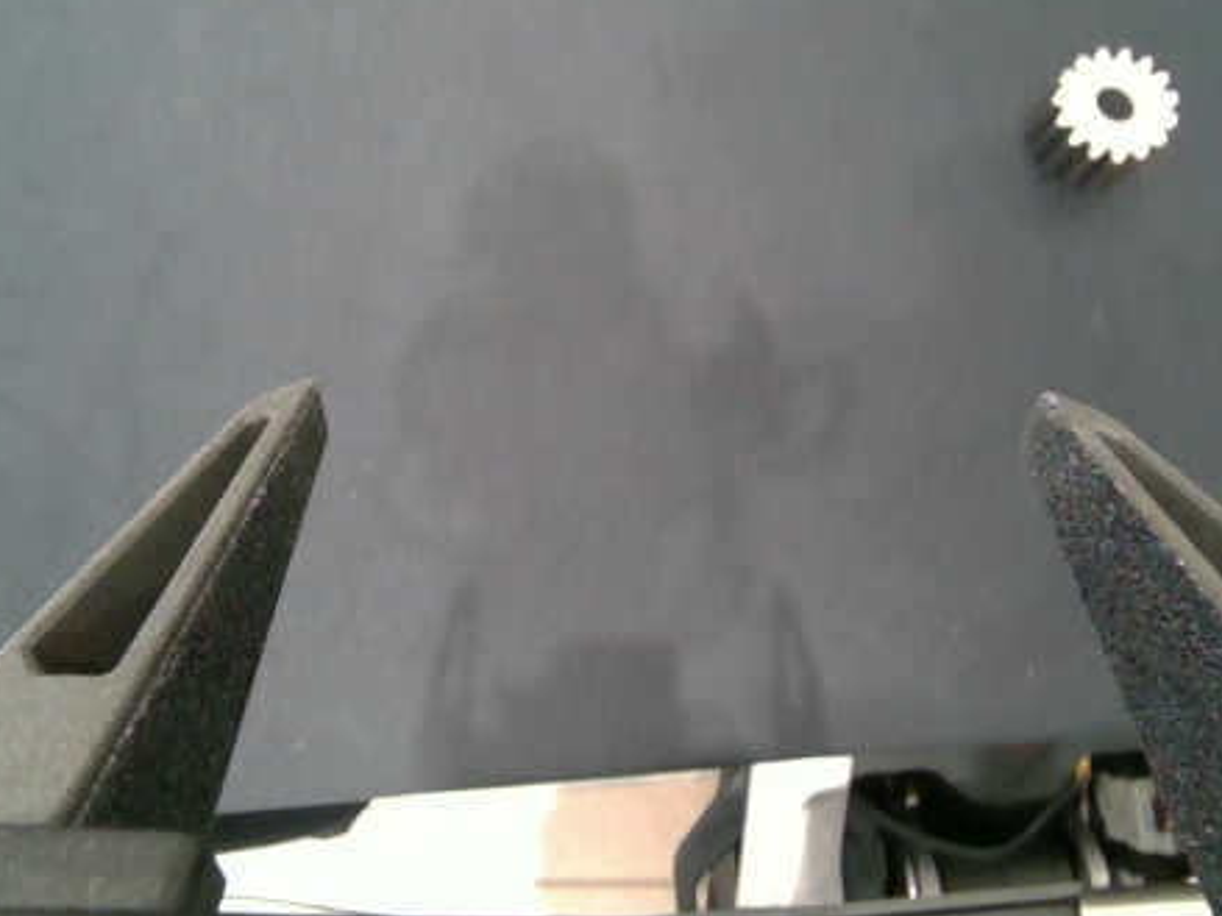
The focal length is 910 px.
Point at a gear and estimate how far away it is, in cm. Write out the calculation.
Position in the image: (1106, 121)
Edge pixels: (1061, 77), (1142, 158)
Span in the image = sqrt((1142 - 1061)^2 + (158 - 77)^2) = 115 px
True span ≈ 3.9 cm
Depth = focal length * true span / span in the image = 910 * 3.9 / 115 = 30.9 cm
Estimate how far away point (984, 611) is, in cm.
30.8
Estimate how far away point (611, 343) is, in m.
0.325
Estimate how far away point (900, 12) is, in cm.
34.5
